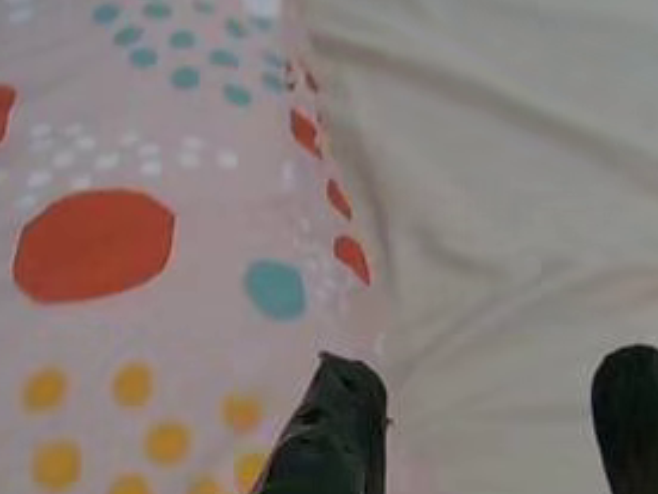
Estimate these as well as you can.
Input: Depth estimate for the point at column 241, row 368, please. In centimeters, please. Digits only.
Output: 25.8
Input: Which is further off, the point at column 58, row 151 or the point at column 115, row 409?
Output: point at column 58, row 151
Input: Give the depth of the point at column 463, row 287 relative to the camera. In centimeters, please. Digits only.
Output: 40.4
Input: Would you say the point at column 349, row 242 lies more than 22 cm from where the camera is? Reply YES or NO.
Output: YES
